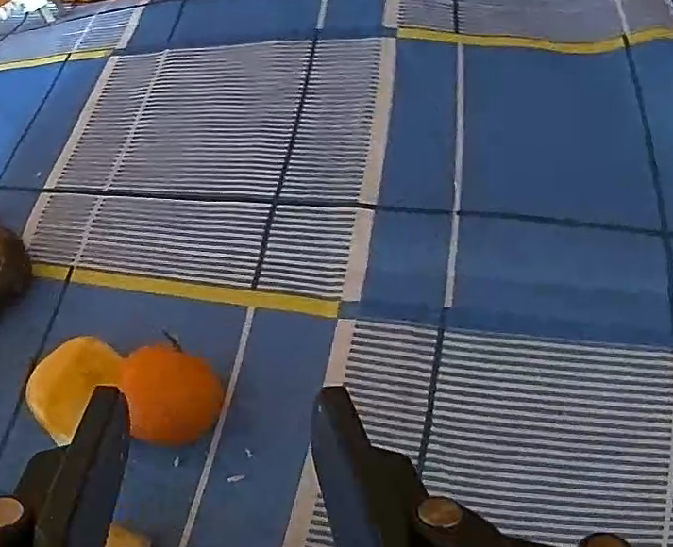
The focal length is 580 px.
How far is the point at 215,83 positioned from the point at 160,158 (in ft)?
0.18

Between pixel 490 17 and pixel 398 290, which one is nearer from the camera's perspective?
pixel 398 290

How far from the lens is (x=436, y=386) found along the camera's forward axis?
0.20 m

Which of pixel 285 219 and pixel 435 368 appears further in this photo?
pixel 285 219

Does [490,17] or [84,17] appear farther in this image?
[84,17]

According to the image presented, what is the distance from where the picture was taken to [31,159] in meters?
0.30

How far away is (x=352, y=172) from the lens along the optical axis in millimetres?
254

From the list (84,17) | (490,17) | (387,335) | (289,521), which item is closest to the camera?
(289,521)

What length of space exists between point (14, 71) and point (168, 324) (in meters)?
0.25

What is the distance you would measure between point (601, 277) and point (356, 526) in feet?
0.55

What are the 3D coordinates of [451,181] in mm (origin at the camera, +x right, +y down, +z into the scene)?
(50, -38, 243)

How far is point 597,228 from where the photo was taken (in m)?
0.22

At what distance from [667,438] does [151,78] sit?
31.3 cm

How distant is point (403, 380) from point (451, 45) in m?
0.17

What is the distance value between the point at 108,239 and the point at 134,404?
4.10 inches

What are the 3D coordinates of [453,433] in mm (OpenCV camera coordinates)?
(42, 55, 196)

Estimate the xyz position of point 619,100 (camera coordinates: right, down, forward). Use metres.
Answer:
(0.139, -0.079, 0.246)

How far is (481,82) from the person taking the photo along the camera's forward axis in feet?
0.87

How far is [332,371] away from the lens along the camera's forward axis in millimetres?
214

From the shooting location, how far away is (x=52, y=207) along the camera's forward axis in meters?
0.28

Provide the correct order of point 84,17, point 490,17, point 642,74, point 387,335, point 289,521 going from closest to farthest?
point 289,521 < point 387,335 < point 642,74 < point 490,17 < point 84,17

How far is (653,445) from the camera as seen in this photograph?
7.10 inches

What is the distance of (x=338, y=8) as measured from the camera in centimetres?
30.3
